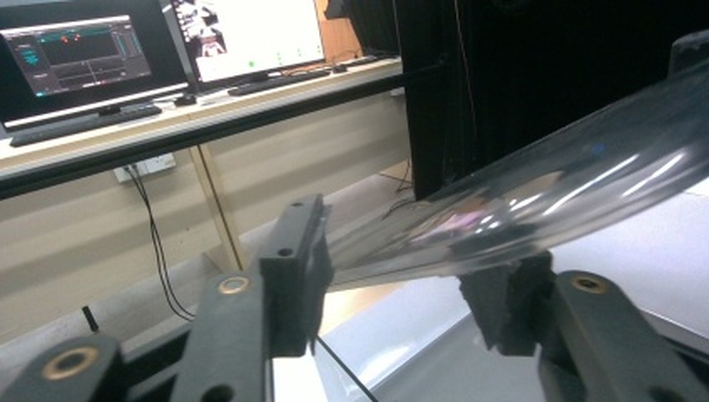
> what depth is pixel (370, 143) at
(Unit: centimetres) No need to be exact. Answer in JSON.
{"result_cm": 169}
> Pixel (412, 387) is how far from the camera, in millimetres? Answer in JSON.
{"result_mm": 239}
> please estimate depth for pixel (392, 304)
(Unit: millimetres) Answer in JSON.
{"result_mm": 311}
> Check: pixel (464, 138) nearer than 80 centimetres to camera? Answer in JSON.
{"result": false}
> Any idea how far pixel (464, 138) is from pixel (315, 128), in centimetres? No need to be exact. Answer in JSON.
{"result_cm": 60}
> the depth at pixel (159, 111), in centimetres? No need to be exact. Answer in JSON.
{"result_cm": 130}
